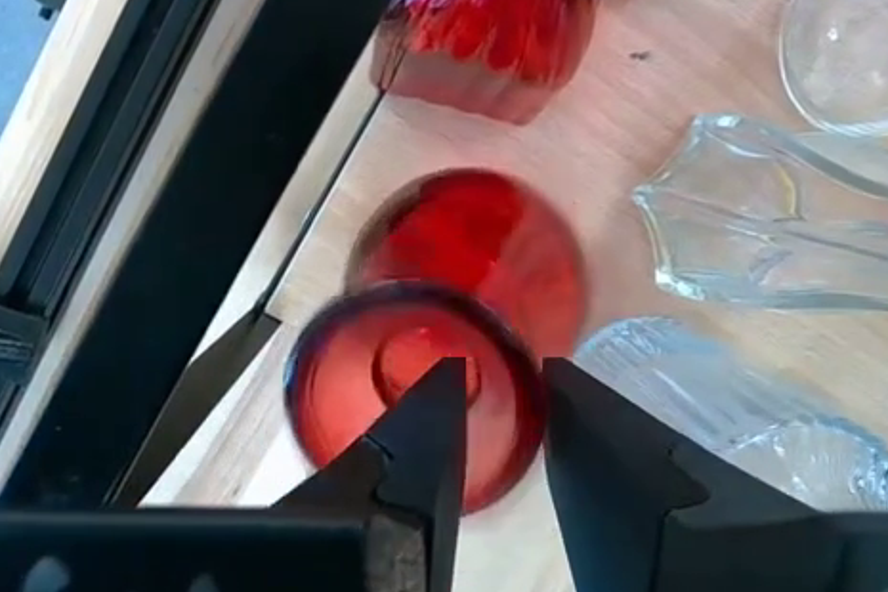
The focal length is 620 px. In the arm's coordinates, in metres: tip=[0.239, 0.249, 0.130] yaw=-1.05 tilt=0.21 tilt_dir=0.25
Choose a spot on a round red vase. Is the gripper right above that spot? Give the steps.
Round red vase: at (432, 348)
Spot straight below the gripper: (469, 292)
Error right in the image ≈ -0.014 m
Error up in the image ≈ 0.008 m (as if seen from straight overhead; perspective puts the point's pixel below the landing spot)
Image right, in the arm's axes = (cos(yaw), sin(yaw)) = (cos(-1.05), sin(-1.05)) = (0.498, -0.867)
Image up, in the arm's axes = (-sin(yaw), cos(yaw)) = (0.867, 0.498)
Move = error right × image right + error up × image up = -0.014 × (0.498, -0.867) + 0.008 × (0.867, 0.498) = (0.000, 0.016) m
Target = tip + move = (0.239, 0.249) + (0.000, 0.016) = (0.239, 0.265) m
Length of the move = √(0.000² + 0.016²) = 0.016 m
Lined up (within 0.02 m)? 0.016 < 0.02, so yes
